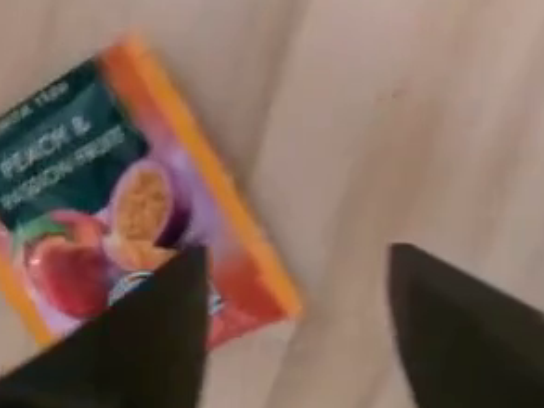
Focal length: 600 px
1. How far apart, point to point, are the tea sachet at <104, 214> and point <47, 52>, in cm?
Looks like 4.0 centimetres.
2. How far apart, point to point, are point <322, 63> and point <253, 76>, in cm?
Looks like 1.6 centimetres.
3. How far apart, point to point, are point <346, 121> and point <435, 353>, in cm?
Looks like 6.6 centimetres.
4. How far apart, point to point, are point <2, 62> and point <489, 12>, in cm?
Looks like 11.2 centimetres.
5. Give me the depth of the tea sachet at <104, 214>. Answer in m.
It's about 0.138 metres away.
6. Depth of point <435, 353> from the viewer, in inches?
Roughly 3.4 inches.
